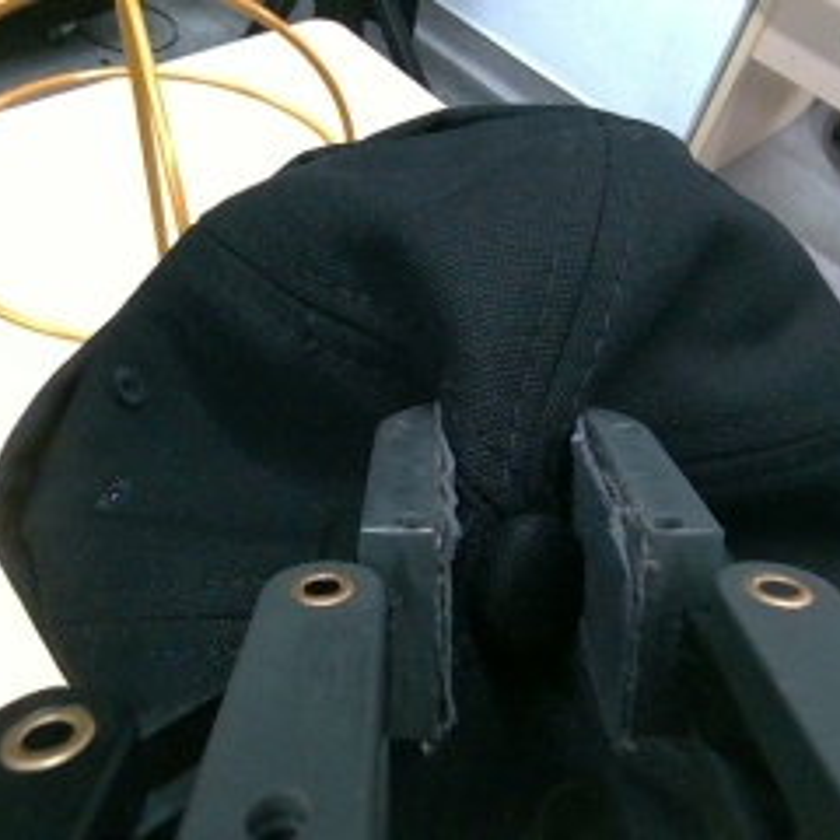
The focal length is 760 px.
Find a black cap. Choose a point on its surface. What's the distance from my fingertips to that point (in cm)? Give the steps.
Where the fingertips would meet: at (503, 464), depth ≈ 11.2 cm
Black cap: at (498, 264), depth ≈ 12.2 cm
Forward = object depth − fingertip depth = 12.2 − 11.2 = 1.0 cm
Right of the fingertips ≈ 0.0 cm
Down from the fingertips ≈ -3.1 cm
Distance = √(forward² + right² + down²) = √(1.0² + 0.0² + (-3.1)²) = 3.3 cm
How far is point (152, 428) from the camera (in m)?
0.15
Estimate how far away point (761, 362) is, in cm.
13.9
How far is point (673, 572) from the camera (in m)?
0.08
